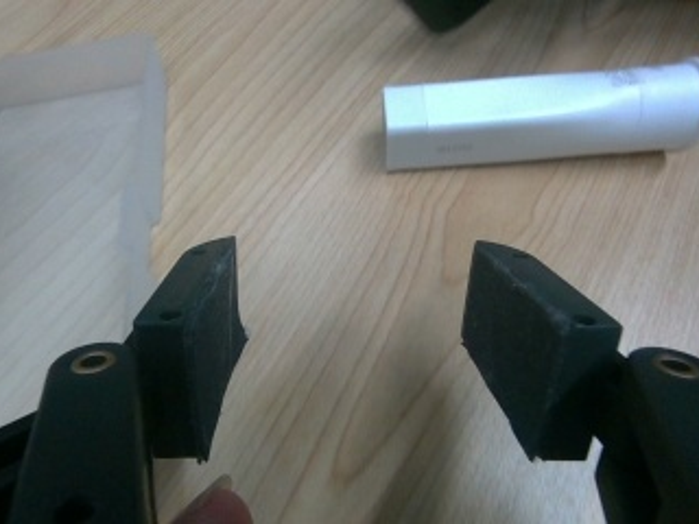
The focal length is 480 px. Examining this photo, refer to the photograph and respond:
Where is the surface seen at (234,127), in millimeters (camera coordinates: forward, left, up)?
(170, 42, 49)

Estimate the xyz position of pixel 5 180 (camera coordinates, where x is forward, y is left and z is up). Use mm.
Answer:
(159, 123, 29)

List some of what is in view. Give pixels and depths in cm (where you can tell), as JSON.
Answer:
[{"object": "white tube", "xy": [545, 116], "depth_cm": 14.0}, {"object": "clear plastic box", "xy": [12, 219]}]

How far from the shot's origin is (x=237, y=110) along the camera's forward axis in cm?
17.4

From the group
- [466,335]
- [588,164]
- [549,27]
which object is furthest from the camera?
[549,27]

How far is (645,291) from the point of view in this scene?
13.2cm

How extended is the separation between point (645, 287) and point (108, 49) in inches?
7.68

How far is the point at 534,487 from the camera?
0.11m

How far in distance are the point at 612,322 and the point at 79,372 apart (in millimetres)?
76

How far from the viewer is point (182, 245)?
0.14 m

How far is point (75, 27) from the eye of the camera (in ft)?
0.68

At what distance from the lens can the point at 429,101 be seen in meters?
0.14

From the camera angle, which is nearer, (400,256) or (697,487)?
(697,487)

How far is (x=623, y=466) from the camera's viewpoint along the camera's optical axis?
0.226 feet

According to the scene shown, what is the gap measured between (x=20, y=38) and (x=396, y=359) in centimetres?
22.2

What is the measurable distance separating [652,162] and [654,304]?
5.1 cm

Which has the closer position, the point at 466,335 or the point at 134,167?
the point at 466,335

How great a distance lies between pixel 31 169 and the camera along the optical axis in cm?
16.1
